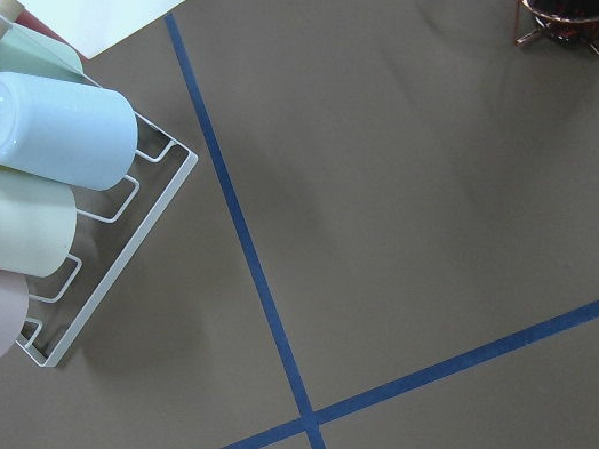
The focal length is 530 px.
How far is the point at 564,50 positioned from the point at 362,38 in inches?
5.97

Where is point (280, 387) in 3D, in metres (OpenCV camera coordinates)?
(-0.014, 0.122, 0.393)

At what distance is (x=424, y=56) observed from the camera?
1.383 ft

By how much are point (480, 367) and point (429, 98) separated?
202mm

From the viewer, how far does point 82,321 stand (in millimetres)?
456

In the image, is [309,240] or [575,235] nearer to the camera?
[575,235]

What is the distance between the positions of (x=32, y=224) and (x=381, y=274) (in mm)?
245

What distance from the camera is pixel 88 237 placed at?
0.480 m

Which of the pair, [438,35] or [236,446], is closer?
[236,446]

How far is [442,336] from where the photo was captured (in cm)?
36.6

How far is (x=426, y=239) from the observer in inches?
15.18

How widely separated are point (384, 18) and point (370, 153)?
4.60 inches

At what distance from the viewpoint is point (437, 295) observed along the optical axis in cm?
37.4

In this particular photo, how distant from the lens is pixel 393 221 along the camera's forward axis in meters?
0.397

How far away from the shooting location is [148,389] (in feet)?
1.398

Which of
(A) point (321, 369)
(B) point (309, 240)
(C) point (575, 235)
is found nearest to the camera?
(C) point (575, 235)

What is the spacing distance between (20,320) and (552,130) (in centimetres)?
40.0

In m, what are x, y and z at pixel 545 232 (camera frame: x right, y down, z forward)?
(0.167, 0.005, 0.362)

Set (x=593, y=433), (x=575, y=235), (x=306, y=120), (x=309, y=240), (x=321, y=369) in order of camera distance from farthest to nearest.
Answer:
(x=306, y=120), (x=309, y=240), (x=321, y=369), (x=575, y=235), (x=593, y=433)

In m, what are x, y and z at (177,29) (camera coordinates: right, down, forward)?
(-0.115, -0.185, 0.509)

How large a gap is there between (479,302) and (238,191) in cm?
20.8

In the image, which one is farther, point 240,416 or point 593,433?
point 240,416

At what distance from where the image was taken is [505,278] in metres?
0.363
